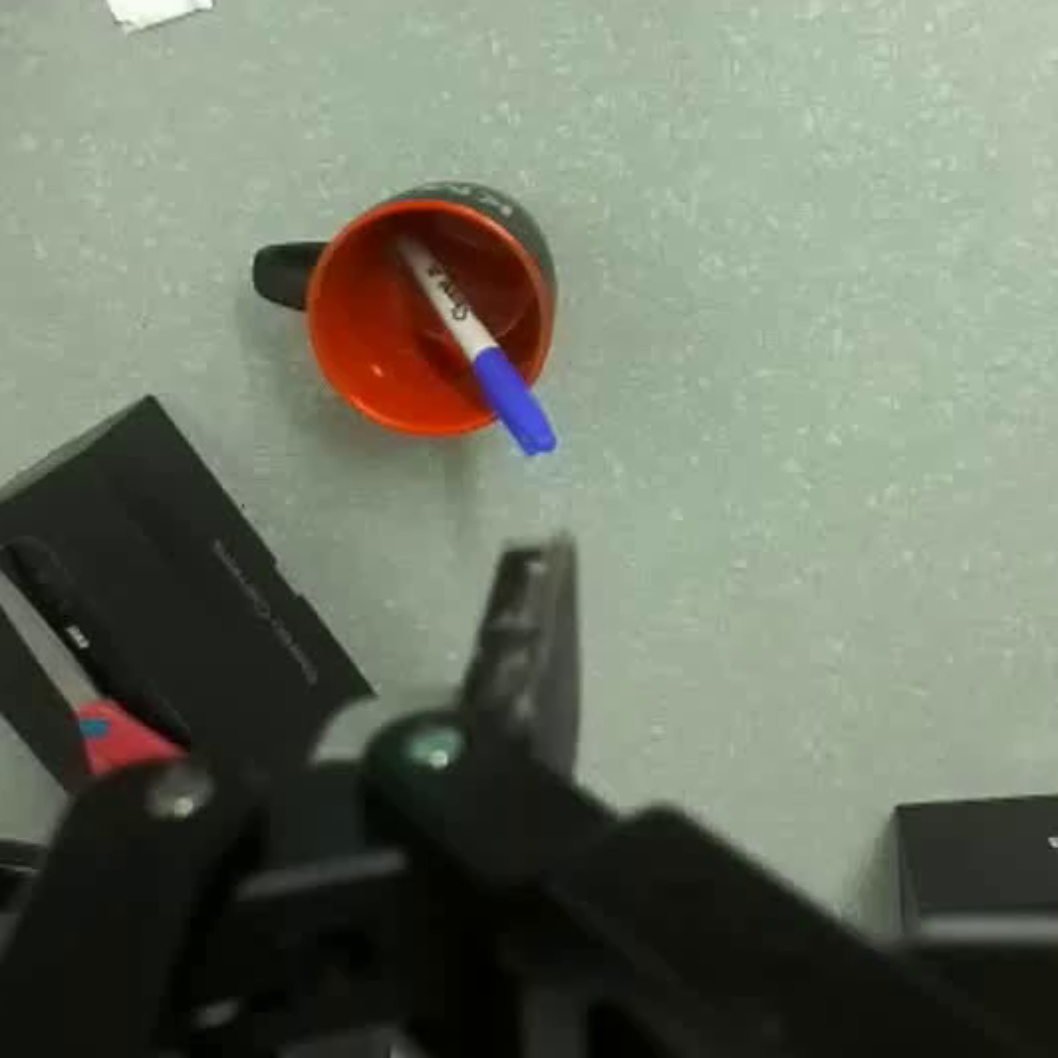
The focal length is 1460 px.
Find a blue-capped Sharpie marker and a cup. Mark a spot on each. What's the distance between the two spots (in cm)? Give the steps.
Blue-capped Sharpie marker: at (503, 386), depth ≈ 52.1 cm
Cup: at (390, 356), depth ≈ 57.2 cm
Gap across the image ≈ 5.2 cm
Depth gap = 57.2 - 52.1 = 5.1 cm
Distance = sqrt(gap across the image^2 + depth gap^2) = sqrt(5.2^2 + 5.1^2) = 7.3 cm
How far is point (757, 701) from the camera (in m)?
0.667
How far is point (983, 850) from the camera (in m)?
0.654
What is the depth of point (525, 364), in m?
0.541
